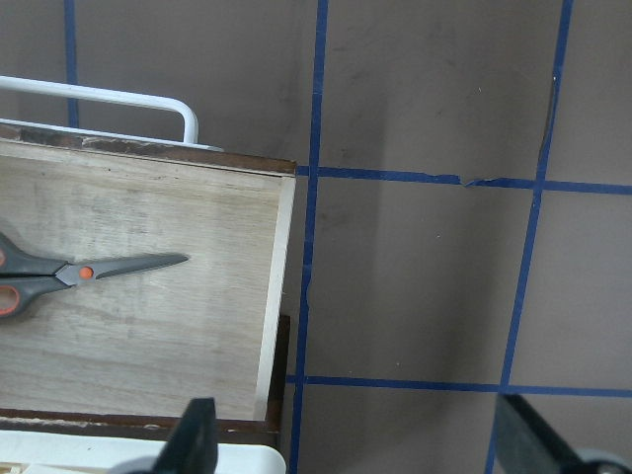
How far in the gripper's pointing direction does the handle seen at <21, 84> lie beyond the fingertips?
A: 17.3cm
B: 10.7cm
A: 17.3cm
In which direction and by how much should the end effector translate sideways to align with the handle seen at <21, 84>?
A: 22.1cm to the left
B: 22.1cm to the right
A: 22.1cm to the left
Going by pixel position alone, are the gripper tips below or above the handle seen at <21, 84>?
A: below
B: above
A: below
